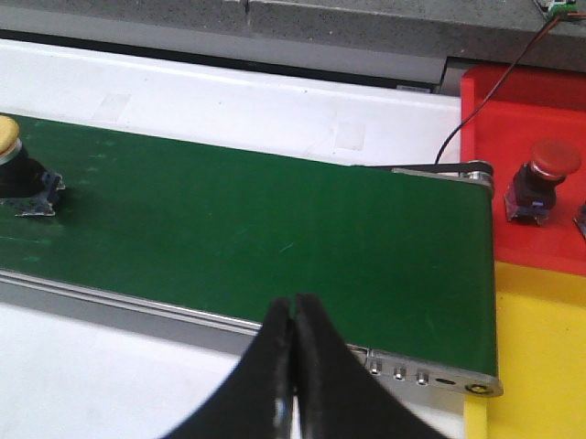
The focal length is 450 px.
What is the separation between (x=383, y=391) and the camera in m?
0.073

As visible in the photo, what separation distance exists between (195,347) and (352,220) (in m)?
0.159

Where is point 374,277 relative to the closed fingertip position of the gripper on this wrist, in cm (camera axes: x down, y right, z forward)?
(1.5, 5.4, 19.2)

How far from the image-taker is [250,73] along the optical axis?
55.7cm

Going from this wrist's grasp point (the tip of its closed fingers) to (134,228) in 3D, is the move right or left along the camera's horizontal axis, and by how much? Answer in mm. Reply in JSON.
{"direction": "left", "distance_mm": 120}

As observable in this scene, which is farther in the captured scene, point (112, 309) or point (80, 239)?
point (112, 309)

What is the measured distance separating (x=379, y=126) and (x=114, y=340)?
0.335m

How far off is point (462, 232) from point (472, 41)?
23.3 cm

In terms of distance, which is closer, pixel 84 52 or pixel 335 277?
pixel 335 277

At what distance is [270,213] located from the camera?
343 millimetres

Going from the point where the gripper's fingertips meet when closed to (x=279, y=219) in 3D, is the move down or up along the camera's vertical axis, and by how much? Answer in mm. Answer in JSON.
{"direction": "up", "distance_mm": 24}

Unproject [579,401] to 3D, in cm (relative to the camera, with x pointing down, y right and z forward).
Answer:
(13.7, 20.6, 32.3)

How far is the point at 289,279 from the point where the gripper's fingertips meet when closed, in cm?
19.4

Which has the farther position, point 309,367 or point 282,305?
point 282,305

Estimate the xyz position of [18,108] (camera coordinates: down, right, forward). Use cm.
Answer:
(-11.7, -31.5, 52.9)

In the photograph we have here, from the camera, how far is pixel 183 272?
31.5cm

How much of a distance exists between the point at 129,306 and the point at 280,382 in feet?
0.853

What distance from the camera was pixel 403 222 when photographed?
33.5 cm

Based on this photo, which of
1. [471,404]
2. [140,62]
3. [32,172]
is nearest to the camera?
[471,404]

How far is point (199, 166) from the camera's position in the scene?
0.372m

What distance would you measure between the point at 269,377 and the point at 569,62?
1.637 feet

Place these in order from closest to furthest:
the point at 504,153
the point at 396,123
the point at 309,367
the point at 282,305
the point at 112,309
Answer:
1. the point at 309,367
2. the point at 282,305
3. the point at 112,309
4. the point at 504,153
5. the point at 396,123

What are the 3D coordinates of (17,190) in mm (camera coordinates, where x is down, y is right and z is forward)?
(-13, -193, 323)

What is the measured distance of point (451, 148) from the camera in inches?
18.41

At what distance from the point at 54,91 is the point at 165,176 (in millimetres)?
279

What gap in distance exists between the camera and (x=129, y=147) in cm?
38.7

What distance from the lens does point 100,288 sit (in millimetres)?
308
